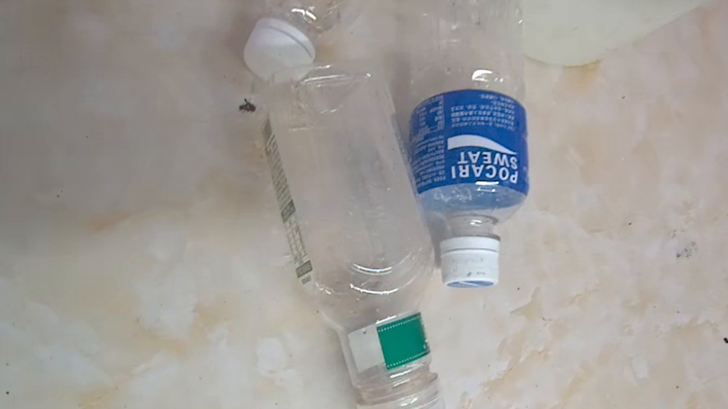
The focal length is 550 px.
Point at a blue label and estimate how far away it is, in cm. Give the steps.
Position in the image: (466, 126)
Edge pixels: (411, 141), (526, 141)
Apparent span = 526 − 411 = 115 px
Actual span ≈ 5.9 cm
Depth = focal length × actual span / apparent span = 550 × 5.9 / 115 = 28.2 cm
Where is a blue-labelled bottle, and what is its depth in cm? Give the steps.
Position in the image: (489, 191)
Edge pixels: (411, 119), (526, 114)
Apparent span = √((526 − 411)² + (119 − 114)²) = 115 px
Actual span ≈ 6.0 cm
Depth = focal length × actual span / apparent span = 550 × 6.0 / 115 = 28.7 cm
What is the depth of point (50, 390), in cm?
22.7
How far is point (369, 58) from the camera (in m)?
0.32
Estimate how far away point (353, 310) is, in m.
0.27
